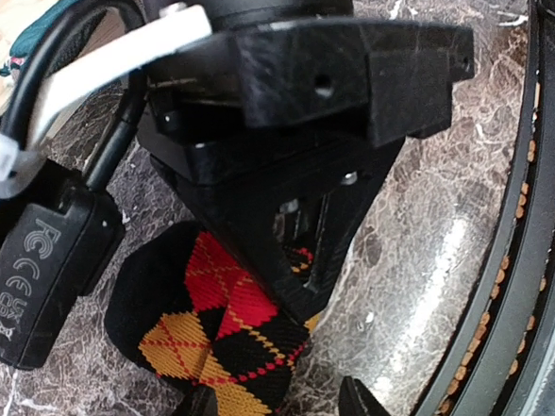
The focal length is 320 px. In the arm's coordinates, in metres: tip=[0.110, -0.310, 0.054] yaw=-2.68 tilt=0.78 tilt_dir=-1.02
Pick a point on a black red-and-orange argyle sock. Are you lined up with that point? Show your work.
Black red-and-orange argyle sock: at (189, 315)
Going straight down, the gripper lands at: (282, 385)
Gap right in the picture ≈ -0.041 m
Gap up in the picture ≈ 0.028 m
Picture right, in the arm's axes = (cos(yaw), sin(yaw)) = (cos(-2.68), sin(-2.68)) = (-0.895, -0.445)
Picture up, in the arm's axes = (-sin(yaw), cos(yaw)) = (0.445, -0.895)
Move = gap right × picture right + gap up × picture up = -0.041 × (-0.895, -0.445) + 0.028 × (0.445, -0.895) = (0.049, -0.007) m
Target = tip + move = (0.110, -0.310) + (0.049, -0.007) = (0.159, -0.317) m
Length of the move = √(0.049² + (-0.007)²) = 0.049 m
Lined up (within 0.02 m)? 0.049 ≥ 0.02, so no
